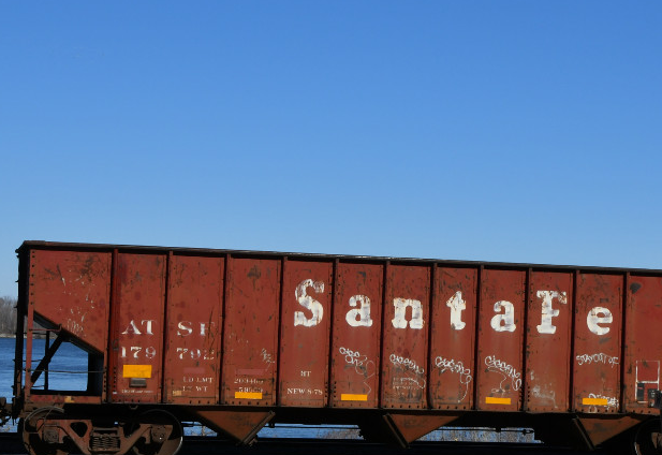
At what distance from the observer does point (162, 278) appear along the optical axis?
19.0m

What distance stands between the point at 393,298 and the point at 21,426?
690 centimetres

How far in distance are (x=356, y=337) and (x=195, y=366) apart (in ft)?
9.62

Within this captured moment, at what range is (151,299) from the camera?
1895 cm

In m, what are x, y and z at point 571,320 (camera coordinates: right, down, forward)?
(4.57, 1.77, 19.65)

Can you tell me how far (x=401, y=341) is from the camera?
19.2m

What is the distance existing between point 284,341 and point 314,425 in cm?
227

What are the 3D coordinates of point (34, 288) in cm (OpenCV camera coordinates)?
(-511, 106, 1860)

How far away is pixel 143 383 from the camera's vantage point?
1873 cm

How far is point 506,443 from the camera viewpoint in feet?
76.2

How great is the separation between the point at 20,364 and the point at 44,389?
631mm

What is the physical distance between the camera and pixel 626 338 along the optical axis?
64.7 ft

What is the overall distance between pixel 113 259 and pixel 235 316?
2.37 m

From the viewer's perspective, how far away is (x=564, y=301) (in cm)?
1967

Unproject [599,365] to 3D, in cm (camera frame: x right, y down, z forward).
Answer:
(512, 263, 1964)

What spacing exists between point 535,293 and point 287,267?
4.73 m

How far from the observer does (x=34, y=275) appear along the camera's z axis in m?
18.6

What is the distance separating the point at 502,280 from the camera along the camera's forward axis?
1960 centimetres
